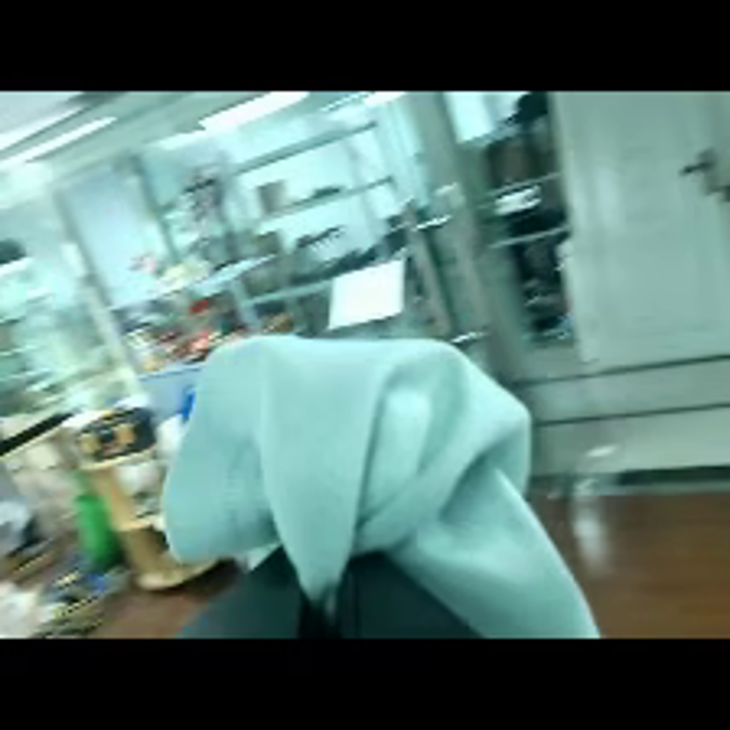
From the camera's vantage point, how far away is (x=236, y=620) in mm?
139

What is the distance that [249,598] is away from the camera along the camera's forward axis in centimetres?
15.1
